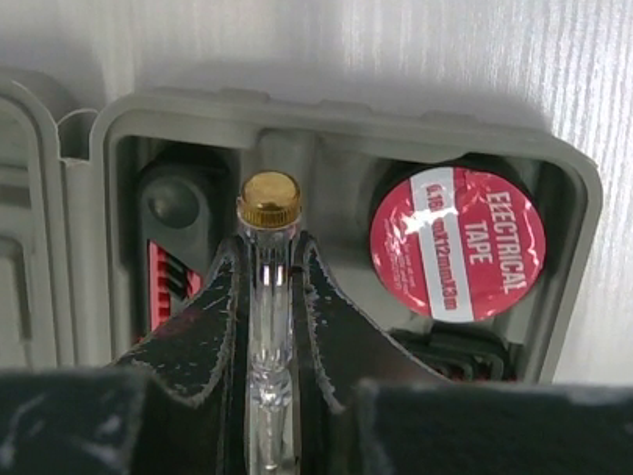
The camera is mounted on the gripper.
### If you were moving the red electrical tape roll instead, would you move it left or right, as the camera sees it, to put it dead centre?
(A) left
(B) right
(A)

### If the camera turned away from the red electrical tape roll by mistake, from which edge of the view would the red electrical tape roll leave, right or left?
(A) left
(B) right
(B)

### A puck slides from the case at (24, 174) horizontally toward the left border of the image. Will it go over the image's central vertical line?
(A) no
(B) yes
(A)

